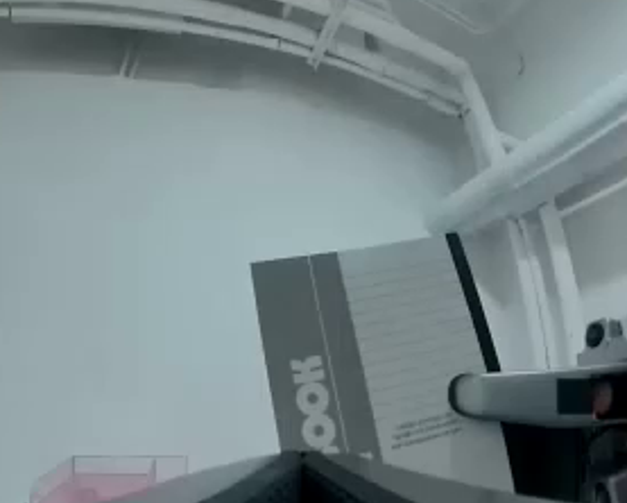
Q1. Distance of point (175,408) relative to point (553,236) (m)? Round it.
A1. 1.7 m

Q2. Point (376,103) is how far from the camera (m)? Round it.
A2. 2.1 m

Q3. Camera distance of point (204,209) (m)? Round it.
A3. 1.3 m

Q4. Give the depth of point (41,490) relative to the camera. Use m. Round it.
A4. 0.5 m

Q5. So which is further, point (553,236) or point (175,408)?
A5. Point (553,236)

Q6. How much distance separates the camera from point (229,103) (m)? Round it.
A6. 1.6 m

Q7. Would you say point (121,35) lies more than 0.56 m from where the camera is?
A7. Yep

